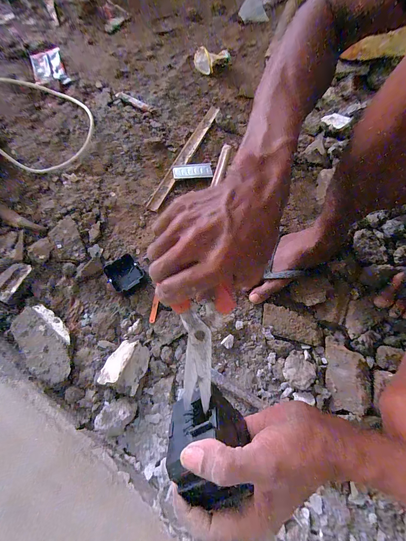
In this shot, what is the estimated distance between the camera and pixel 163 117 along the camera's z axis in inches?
26.71

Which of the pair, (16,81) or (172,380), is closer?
(172,380)

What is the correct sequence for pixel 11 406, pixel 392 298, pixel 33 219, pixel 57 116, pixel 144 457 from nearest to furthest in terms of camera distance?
pixel 11 406 → pixel 144 457 → pixel 392 298 → pixel 33 219 → pixel 57 116

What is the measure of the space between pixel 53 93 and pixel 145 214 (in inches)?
17.92

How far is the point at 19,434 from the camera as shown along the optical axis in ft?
1.045

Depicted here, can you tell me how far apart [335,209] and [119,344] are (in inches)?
19.83

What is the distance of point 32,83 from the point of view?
2.187 feet

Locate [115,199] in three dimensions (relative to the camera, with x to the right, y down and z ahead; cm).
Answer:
(-21.7, -17.6, 60.2)

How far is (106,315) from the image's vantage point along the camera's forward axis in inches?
20.19

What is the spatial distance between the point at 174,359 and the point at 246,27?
3.092 feet

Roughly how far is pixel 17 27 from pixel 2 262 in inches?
29.79

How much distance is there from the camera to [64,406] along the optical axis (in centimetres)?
42.9

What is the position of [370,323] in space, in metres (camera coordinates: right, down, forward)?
(0.342, 0.108, 0.495)

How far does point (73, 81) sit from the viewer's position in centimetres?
67.2

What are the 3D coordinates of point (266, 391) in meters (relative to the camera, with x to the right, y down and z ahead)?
(0.121, 0.231, 0.463)

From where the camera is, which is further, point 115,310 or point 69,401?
point 115,310

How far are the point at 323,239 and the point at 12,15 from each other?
1075mm

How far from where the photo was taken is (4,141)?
2.026 ft

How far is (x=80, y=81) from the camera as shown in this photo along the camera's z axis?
2.210ft

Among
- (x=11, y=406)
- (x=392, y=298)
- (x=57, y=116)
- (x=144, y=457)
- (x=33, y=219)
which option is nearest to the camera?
(x=11, y=406)

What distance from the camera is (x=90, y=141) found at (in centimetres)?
63.4

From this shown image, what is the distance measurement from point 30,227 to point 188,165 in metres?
0.399

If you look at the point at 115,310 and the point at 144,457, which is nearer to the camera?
the point at 144,457
